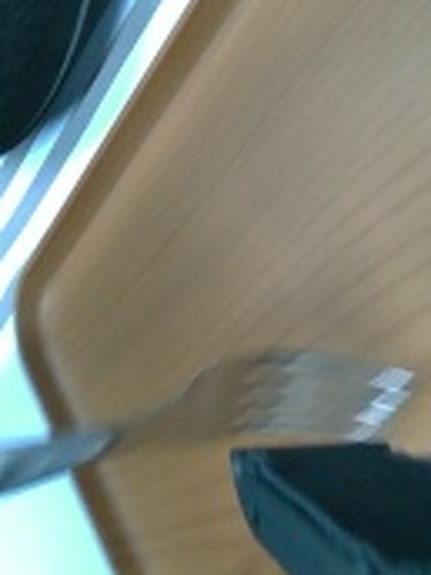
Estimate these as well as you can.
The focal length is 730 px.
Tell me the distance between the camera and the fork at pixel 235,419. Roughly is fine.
25 centimetres

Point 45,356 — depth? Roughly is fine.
32 centimetres

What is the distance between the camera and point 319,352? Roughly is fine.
22 centimetres

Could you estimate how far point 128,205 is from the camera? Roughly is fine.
27 centimetres

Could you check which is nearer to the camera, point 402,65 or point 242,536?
point 402,65

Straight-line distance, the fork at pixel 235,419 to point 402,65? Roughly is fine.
13 centimetres

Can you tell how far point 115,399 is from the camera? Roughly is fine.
30 centimetres

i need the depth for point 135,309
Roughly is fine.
28 centimetres

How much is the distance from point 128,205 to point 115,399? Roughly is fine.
8 centimetres

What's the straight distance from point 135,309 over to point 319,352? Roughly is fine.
9 centimetres

